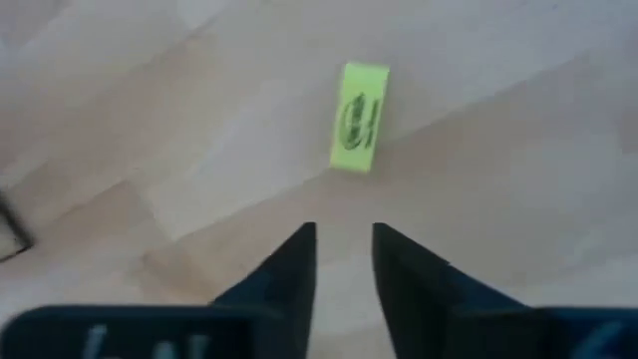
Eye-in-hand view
- How long is it, the small yellow-green eraser at column 359, row 116? Use a full sentence.
- Physically, the small yellow-green eraser at column 359, row 116 is about 53 mm in length.
- I need the width of the small yellow-green eraser at column 359, row 116. Use a full sentence.
- The small yellow-green eraser at column 359, row 116 is roughly 22 mm across.
